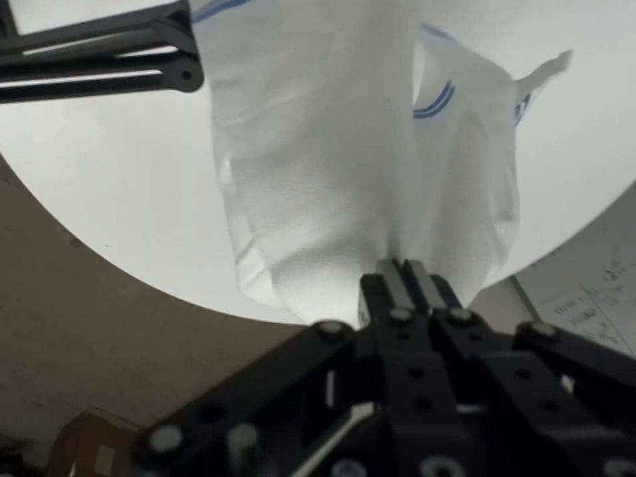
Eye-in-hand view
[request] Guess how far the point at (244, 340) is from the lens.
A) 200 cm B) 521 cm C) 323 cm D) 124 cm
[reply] A)
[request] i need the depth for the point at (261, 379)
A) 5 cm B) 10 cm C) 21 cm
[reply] B)
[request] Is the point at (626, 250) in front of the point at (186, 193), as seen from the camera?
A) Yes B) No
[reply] B)
